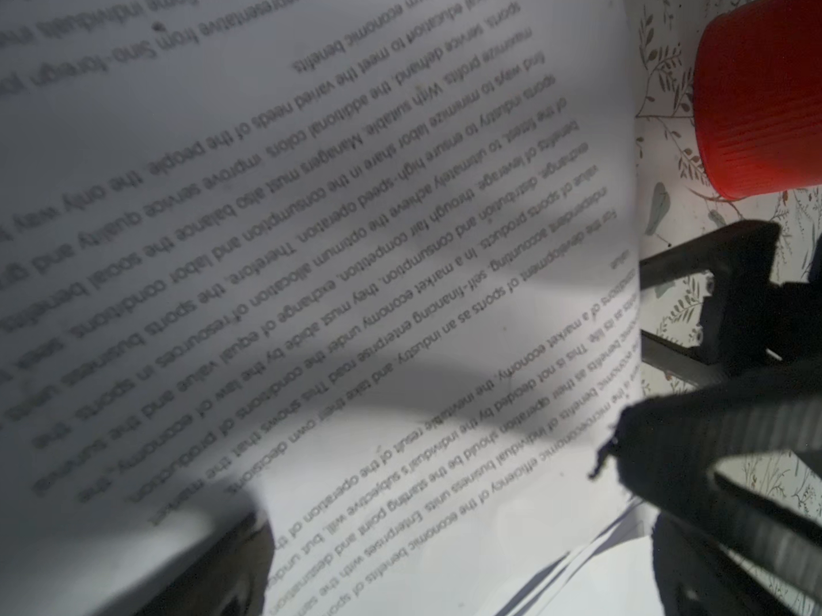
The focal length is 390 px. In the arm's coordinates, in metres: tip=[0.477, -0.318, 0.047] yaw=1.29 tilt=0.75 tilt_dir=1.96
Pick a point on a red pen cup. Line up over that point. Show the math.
Red pen cup: at (803, 118)
Spot straight below the gripper: (400, 488)
Error right in the picture: about 0.196 m
Error up in the picture: about 0.137 m
Picture right, in the arm's axes = (cos(yaw), sin(yaw)) = (cos(1.29), sin(1.29)) = (0.277, 0.961)
Picture up, in the arm's axes = (-sin(yaw), cos(yaw)) = (-0.961, 0.277)
Move = error right * picture right + error up * picture up = 0.196 * (0.277, 0.961) + 0.137 * (-0.961, 0.277) = (-0.077, 0.226) m
Target = tip + move = (0.477, -0.318) + (-0.077, 0.226) = (0.400, -0.092) m
Length of the move = sqrt((-0.077)^2 + 0.226^2) = 0.239 m
Lined up before moving (within 0.02 m)? 0.239 >= 0.02, so no
